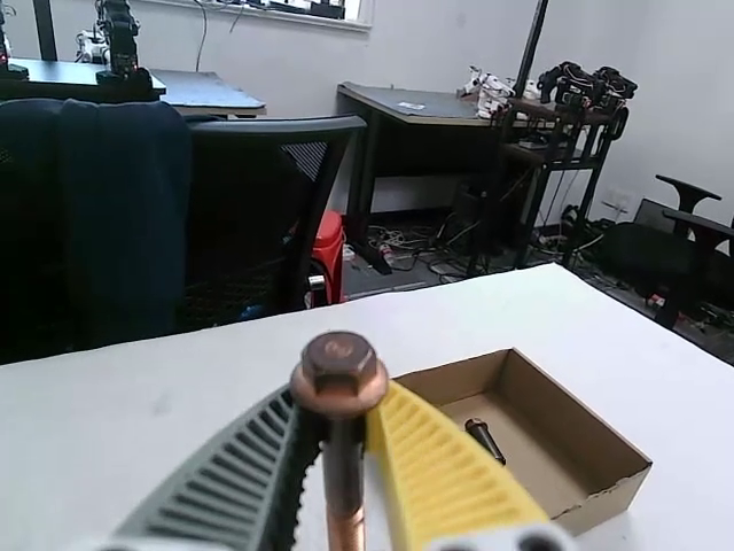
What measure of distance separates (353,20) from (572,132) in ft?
3.33

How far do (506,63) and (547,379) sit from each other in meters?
2.56

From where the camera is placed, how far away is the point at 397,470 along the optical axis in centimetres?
9.3

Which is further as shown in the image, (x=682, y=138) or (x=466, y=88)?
(x=466, y=88)

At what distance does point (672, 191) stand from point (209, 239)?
7.485ft

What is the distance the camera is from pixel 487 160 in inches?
104.88

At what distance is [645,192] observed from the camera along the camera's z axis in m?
2.41

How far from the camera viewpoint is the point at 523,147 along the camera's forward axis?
2.09 meters

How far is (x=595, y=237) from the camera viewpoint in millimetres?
2517

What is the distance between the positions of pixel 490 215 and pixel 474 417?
6.293ft

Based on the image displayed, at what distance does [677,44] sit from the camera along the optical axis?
2.22 metres

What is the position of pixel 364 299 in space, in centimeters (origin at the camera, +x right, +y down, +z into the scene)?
(-0.5, 2.5, 61.9)

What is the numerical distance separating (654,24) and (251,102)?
1.88 meters

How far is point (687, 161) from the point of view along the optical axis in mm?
2227

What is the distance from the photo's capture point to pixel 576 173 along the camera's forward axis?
8.803 ft

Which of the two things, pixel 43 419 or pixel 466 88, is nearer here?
pixel 43 419

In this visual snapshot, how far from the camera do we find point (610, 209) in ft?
8.46

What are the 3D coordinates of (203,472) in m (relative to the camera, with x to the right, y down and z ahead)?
(-0.028, 0.033, 0.089)

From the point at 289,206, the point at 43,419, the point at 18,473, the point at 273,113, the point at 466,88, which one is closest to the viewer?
the point at 18,473

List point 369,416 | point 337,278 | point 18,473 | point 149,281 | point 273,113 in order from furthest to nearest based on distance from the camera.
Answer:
point 273,113 > point 337,278 > point 149,281 > point 18,473 > point 369,416

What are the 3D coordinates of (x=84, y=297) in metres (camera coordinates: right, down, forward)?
(-0.274, 0.019, 0.502)

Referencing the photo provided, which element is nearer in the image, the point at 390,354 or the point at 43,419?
the point at 43,419

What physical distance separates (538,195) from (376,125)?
0.74 m
